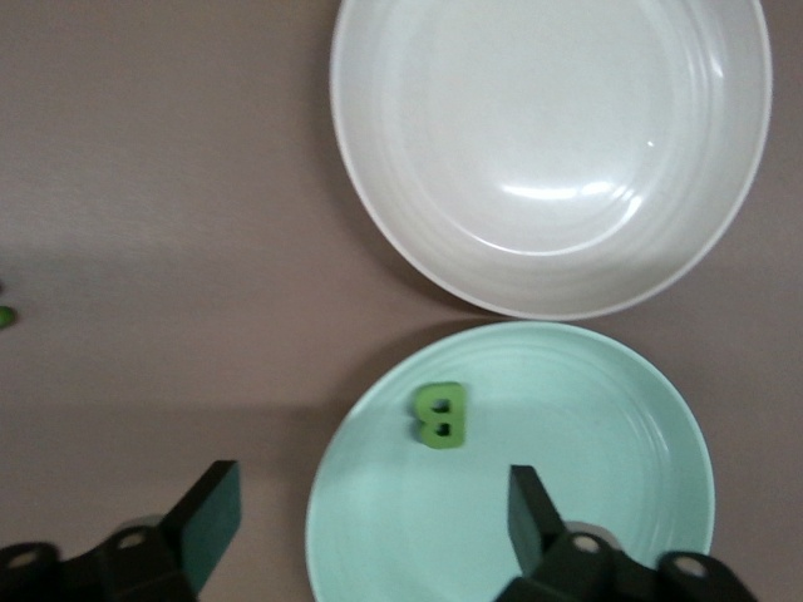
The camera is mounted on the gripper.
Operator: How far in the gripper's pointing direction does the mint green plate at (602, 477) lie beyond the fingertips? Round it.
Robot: Something like 8 centimetres.
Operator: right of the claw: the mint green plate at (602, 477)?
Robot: yes
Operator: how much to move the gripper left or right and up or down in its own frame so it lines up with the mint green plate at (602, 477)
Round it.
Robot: The gripper should go 11 centimetres right and 3 centimetres down.
